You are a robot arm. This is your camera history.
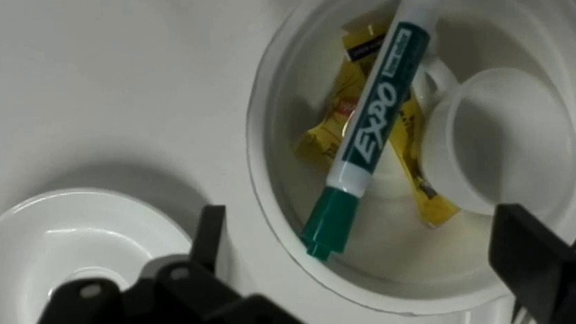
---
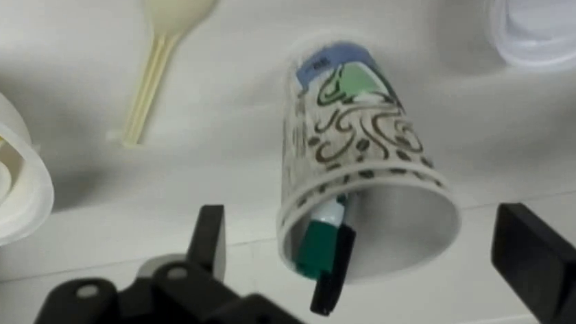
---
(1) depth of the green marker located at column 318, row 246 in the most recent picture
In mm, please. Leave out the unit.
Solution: 248
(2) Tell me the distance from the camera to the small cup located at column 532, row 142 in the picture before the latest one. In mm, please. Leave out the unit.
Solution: 207
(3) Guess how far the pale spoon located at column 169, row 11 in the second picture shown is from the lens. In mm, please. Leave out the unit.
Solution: 272
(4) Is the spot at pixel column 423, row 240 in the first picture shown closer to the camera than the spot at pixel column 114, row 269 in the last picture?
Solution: Yes.
